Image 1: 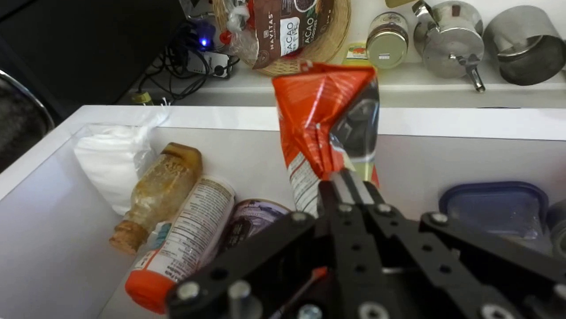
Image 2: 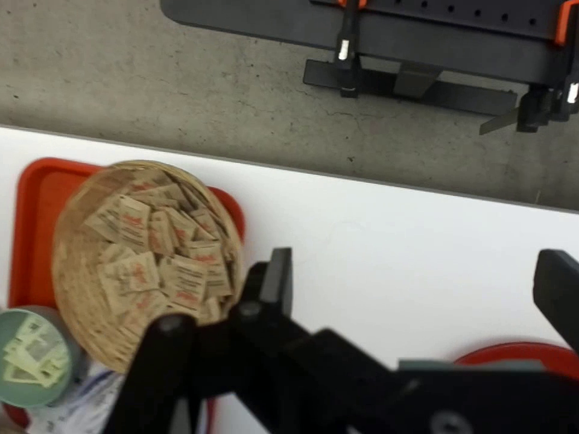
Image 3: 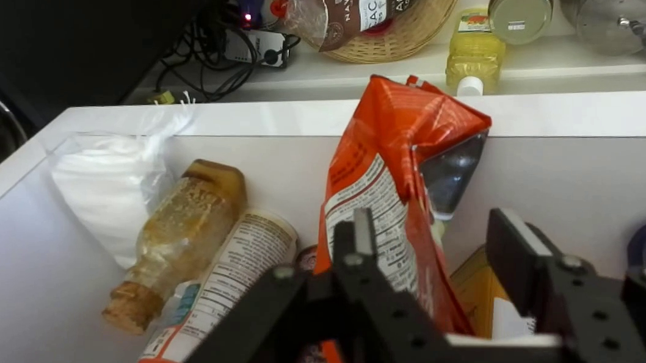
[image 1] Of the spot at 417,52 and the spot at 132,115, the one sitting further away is the spot at 417,52.
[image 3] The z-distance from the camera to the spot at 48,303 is 33.9 cm.
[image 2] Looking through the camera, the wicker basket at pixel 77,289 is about 51.4 cm away.
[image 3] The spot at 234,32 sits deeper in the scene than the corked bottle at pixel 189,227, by 46.2 cm.
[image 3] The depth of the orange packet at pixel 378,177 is 20.5 cm.
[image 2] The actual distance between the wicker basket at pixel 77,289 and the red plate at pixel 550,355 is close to 53.3 cm.
